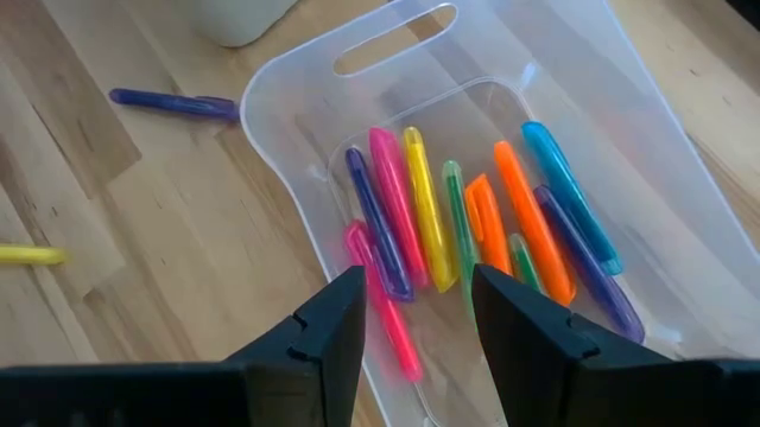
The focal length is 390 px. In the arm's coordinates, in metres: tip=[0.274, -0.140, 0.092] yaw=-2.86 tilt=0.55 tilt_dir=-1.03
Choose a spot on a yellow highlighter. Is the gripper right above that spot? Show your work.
Yellow highlighter: pixel (442, 268)
Going straight down, the gripper lands at: (435, 279)
Error right in the picture ≈ 0.004 m
Error up in the picture ≈ 0.005 m
Picture right, in the arm's axes = (cos(yaw), sin(yaw)) = (cos(-2.86), sin(-2.86)) = (-0.961, -0.278)
Picture up, in the arm's axes = (-sin(yaw), cos(yaw)) = (0.278, -0.961)
Move = error right * picture right + error up * picture up = 0.004 * (-0.961, -0.278) + 0.005 * (0.278, -0.961) = (-0.002, -0.006) m
New position = tip + move = (0.274, -0.140) + (-0.002, -0.006) = (0.272, -0.146) m
Length of the move = sqrt((-0.002)^2 + (-0.006)^2) = 0.006 m
Lined up (within 0.02 m)? 0.006 < 0.02, so yes
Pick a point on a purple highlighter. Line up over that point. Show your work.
Purple highlighter: pixel (399, 290)
Going straight down, the gripper lands at: (435, 279)
Error right in the picture ≈ -0.018 m
Error up in the picture ≈ -0.006 m
Picture right, in the arm's axes = (cos(yaw), sin(yaw)) = (cos(-2.86), sin(-2.86)) = (-0.961, -0.278)
Picture up, in the arm's axes = (-sin(yaw), cos(yaw)) = (0.278, -0.961)
Move = error right * picture right + error up * picture up = -0.018 * (-0.961, -0.278) + (-0.006) * (0.278, -0.961) = (0.016, 0.011) m
New position = tip + move = (0.274, -0.140) + (0.016, 0.011) = (0.290, -0.129) m
Length of the move = sqrt(0.016^2 + 0.011^2) = 0.019 m
Lined up already (within 0.02 m)? 0.019 < 0.02, so yes
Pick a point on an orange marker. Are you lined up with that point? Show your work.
Orange marker: pixel (561, 288)
Going straight down, the gripper lands at: (435, 279)
Error right in the picture ≈ 0.061 m
Error up in the picture ≈ -0.005 m
Picture right, in the arm's axes = (cos(yaw), sin(yaw)) = (cos(-2.86), sin(-2.86)) = (-0.961, -0.278)
Picture up, in the arm's axes = (-sin(yaw), cos(yaw)) = (0.278, -0.961)
Move = error right * picture right + error up * picture up = 0.061 * (-0.961, -0.278) + (-0.005) * (0.278, -0.961) = (-0.060, -0.012) m
New position = tip + move = (0.274, -0.140) + (-0.060, -0.012) = (0.214, -0.152) m
Length of the move = sqrt((-0.060)^2 + (-0.012)^2) = 0.061 m
Lined up (within 0.02 m)? 0.061 >= 0.02, so no
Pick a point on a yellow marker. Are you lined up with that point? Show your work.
Yellow marker: pixel (17, 254)
Going straight down, the gripper lands at: (435, 279)
Error right in the picture ≈ -0.249 m
Error up in the picture ≈ 0.014 m
Picture right, in the arm's axes = (cos(yaw), sin(yaw)) = (cos(-2.86), sin(-2.86)) = (-0.961, -0.278)
Picture up, in the arm's axes = (-sin(yaw), cos(yaw)) = (0.278, -0.961)
Move = error right * picture right + error up * picture up = -0.249 * (-0.961, -0.278) + 0.014 * (0.278, -0.961) = (0.243, 0.056) m
New position = tip + move = (0.274, -0.140) + (0.243, 0.056) = (0.517, -0.084) m
Length of the move = sqrt(0.243^2 + 0.056^2) = 0.249 m
Lined up (within 0.02 m)? 0.249 >= 0.02, so no
